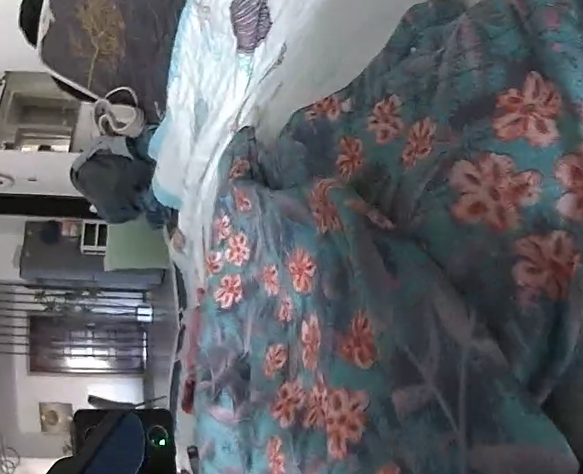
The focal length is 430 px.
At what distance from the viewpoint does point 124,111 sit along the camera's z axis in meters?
1.099

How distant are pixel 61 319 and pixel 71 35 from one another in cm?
435.7

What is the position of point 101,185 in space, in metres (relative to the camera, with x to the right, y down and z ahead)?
(-0.559, -0.162, 1.166)

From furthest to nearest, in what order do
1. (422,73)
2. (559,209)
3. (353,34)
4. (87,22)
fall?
(87,22), (353,34), (422,73), (559,209)

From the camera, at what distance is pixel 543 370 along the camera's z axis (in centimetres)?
8.2

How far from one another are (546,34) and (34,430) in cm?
581.1

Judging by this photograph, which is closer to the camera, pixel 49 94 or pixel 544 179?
pixel 544 179

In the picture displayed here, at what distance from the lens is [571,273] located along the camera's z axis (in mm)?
79

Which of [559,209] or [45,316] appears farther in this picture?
[45,316]

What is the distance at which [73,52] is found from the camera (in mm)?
1102

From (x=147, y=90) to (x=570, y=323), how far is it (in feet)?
3.785

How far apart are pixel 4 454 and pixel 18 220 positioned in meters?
2.725

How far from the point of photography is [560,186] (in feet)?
0.269

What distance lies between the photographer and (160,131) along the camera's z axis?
3.358ft

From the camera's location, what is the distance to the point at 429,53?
132 millimetres

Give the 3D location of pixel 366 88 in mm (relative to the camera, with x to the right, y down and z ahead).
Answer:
(30, -61, 166)

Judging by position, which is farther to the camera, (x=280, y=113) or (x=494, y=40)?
(x=280, y=113)

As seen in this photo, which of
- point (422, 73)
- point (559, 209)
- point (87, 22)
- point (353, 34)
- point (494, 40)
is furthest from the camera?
point (87, 22)

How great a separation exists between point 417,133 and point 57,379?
17.986 ft

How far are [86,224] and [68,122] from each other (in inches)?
42.52

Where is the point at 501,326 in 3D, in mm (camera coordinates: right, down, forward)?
(50, 20, 91)

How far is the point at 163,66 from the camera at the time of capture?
943 millimetres

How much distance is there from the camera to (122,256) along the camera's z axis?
1.261 m
